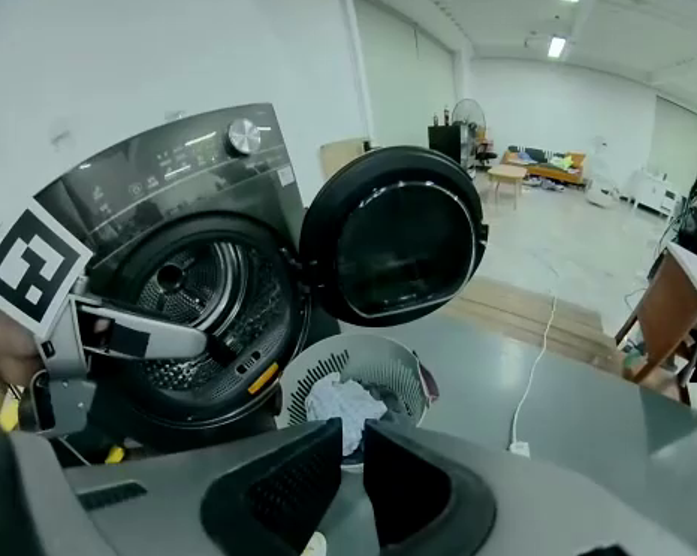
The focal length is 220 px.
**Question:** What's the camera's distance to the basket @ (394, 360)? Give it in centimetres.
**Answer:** Around 57.0 centimetres.

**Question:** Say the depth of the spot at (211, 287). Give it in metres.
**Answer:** Around 0.829 metres.

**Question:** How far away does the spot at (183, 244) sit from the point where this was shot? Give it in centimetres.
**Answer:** Around 33.2 centimetres.

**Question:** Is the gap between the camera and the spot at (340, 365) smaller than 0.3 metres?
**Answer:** No.

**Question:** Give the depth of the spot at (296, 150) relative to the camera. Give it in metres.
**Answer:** Around 1.384 metres.

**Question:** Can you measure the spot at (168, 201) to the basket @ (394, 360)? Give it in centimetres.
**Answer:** Around 59.6 centimetres.

